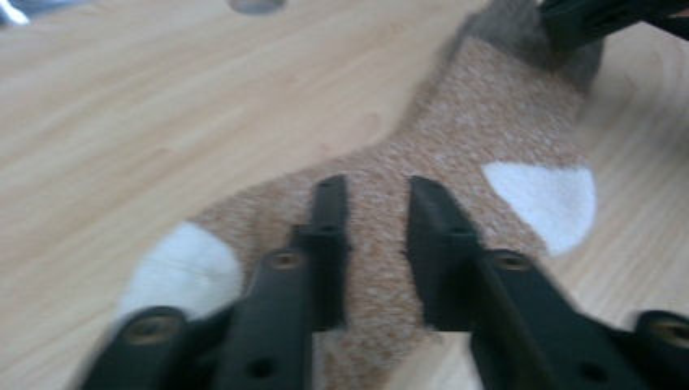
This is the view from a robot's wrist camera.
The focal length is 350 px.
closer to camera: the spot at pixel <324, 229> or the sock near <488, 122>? The spot at pixel <324, 229>
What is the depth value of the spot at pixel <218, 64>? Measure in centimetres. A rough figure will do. ~25 centimetres
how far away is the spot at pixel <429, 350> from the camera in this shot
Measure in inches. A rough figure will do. ~6 inches
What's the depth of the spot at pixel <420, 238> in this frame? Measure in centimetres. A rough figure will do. ~9 centimetres
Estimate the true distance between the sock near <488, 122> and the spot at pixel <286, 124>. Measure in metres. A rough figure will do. ~0.12 metres
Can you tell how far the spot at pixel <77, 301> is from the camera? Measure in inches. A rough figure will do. ~6 inches
